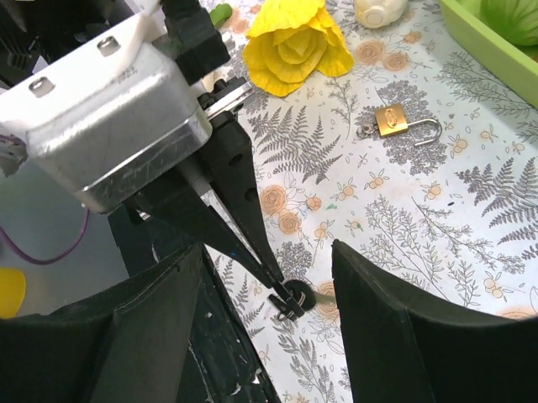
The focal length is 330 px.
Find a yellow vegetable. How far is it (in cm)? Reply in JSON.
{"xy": [296, 38], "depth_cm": 42.5}
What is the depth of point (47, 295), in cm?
55.6
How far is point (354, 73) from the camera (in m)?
0.441
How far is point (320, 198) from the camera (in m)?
0.407
